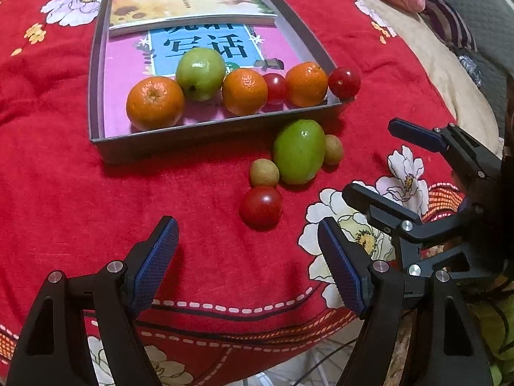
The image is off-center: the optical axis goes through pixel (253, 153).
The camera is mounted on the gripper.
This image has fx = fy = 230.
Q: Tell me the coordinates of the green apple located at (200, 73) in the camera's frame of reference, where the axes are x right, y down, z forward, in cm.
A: (-3.5, -6.0, 15.1)
